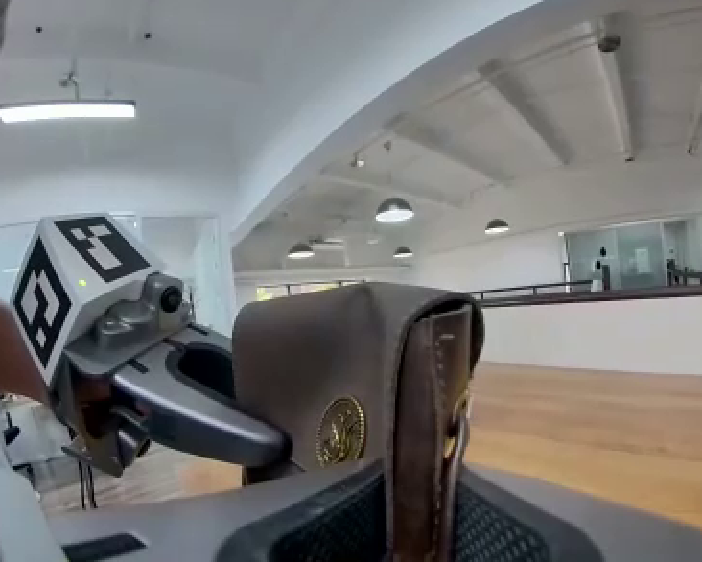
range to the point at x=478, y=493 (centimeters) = 7
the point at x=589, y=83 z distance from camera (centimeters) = 274
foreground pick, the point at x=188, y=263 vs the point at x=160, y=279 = point at x=160, y=279
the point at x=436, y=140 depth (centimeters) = 454
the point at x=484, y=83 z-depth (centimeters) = 321
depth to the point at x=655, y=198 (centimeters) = 345
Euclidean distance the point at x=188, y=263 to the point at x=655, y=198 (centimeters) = 816
